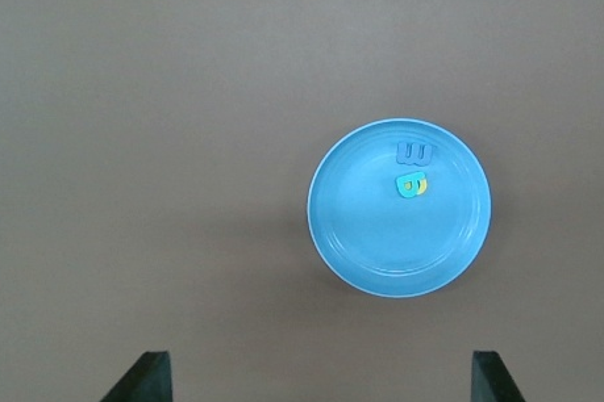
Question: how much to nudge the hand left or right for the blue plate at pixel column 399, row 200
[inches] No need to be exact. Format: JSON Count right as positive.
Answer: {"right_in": 2}

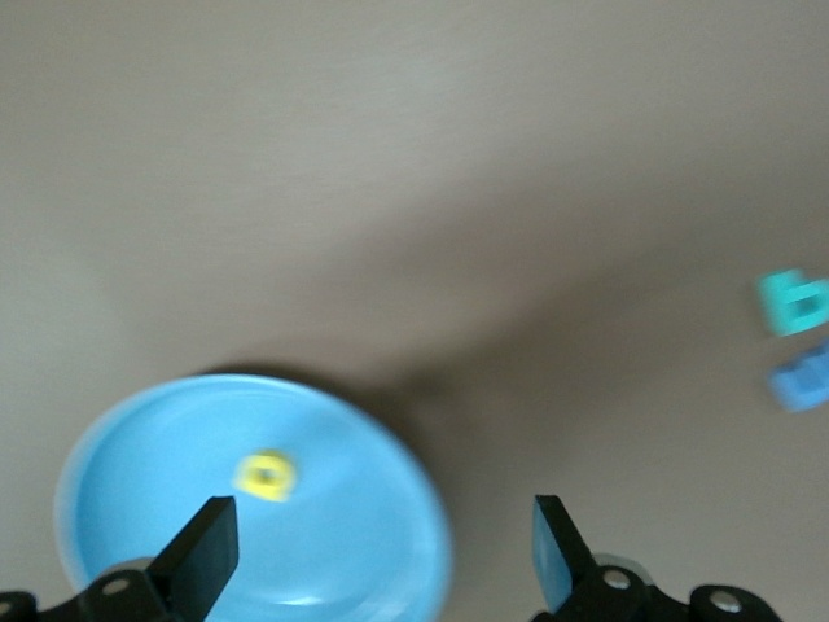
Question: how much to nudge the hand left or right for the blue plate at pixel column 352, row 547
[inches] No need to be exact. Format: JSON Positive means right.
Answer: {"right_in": -1}

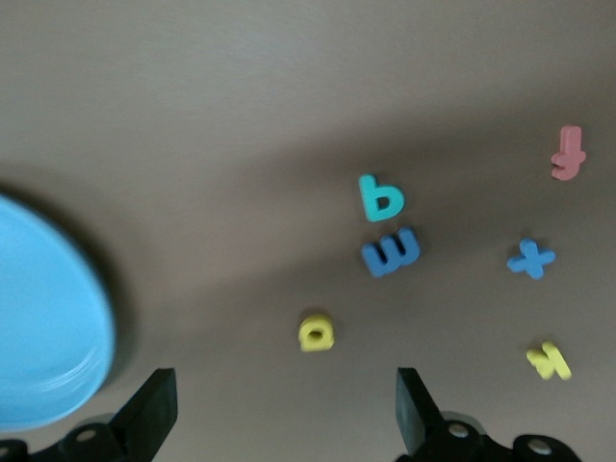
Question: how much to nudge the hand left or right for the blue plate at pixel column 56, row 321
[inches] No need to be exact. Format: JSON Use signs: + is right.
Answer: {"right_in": -7}

